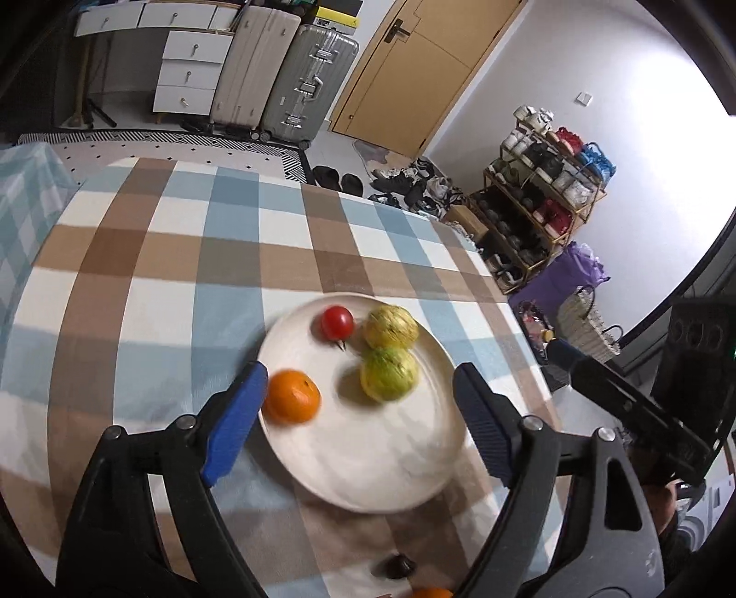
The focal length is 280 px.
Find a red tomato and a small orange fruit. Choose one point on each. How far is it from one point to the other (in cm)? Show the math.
Red tomato: pixel (338, 324), depth ≈ 24.5 cm
Small orange fruit: pixel (292, 399), depth ≈ 17.1 cm
Offset in the image plane ≈ 4.8 cm
Depth offset = 24.5 − 17.1 = 7.4 cm
Straight-line distance = √(offset in the image plane² + depth offset²) = √(4.8² + 7.4²) = 8.8 cm
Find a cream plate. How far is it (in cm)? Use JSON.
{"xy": [364, 455], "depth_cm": 20.1}
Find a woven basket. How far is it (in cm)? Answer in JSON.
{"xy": [581, 324], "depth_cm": 85.2}
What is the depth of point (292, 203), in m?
0.375
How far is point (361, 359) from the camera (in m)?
0.259
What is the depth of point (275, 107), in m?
1.272
